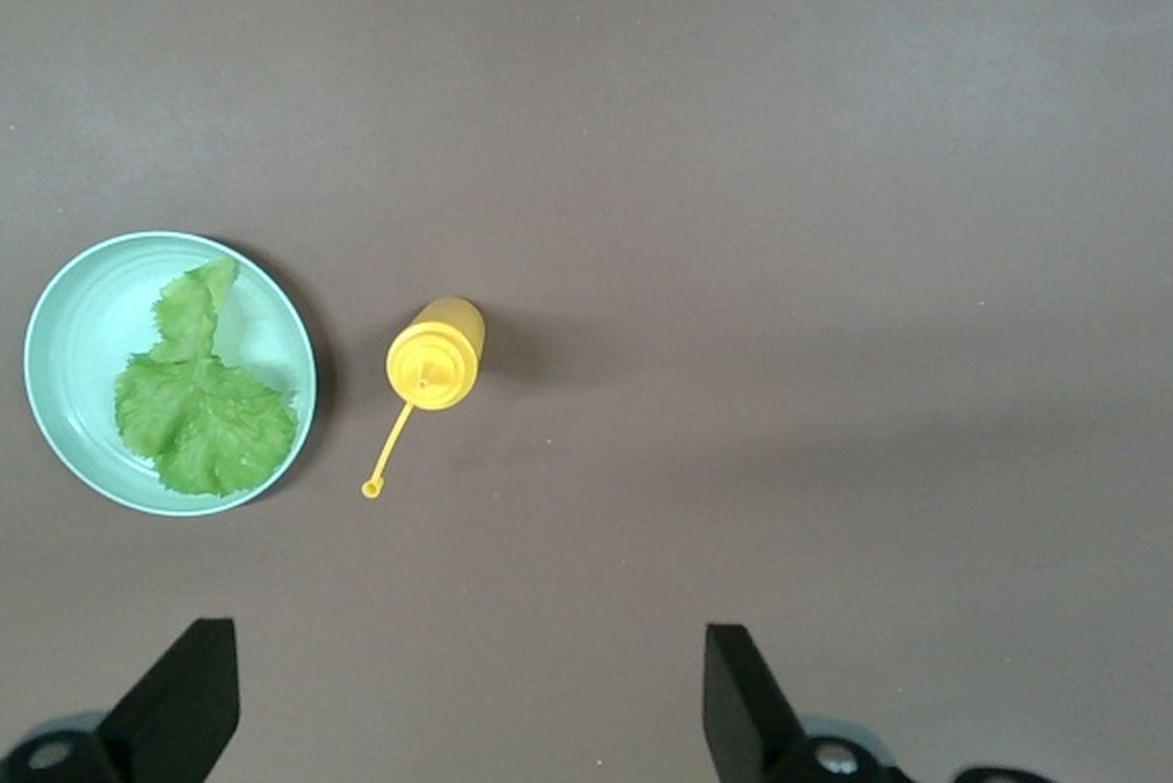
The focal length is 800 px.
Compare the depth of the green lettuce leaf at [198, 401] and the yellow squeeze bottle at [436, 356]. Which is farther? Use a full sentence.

Out of the green lettuce leaf at [198, 401] and the yellow squeeze bottle at [436, 356], the one further from the camera is the green lettuce leaf.

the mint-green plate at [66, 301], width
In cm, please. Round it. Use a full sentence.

The mint-green plate at [66, 301] has a width of 20 centimetres.

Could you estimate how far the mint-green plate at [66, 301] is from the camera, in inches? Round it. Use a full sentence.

The estimated depth of the mint-green plate at [66, 301] from the camera is 21 inches.

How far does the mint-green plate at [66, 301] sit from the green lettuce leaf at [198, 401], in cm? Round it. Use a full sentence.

The distance separating the green lettuce leaf at [198, 401] and the mint-green plate at [66, 301] is roughly 11 centimetres.

